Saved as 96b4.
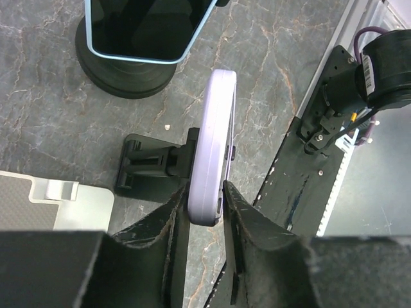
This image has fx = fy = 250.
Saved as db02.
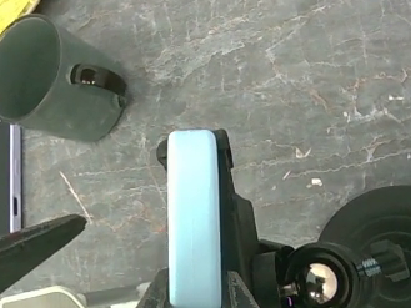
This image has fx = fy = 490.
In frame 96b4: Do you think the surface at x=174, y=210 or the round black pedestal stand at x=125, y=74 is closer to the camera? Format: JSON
{"answer": "surface at x=174, y=210"}
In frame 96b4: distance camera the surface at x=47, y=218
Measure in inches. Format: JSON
{"answer_in": 7.5}
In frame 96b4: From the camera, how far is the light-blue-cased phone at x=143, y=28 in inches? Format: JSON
{"answer_in": 6.7}
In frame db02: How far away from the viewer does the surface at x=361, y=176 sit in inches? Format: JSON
{"answer_in": 13.0}
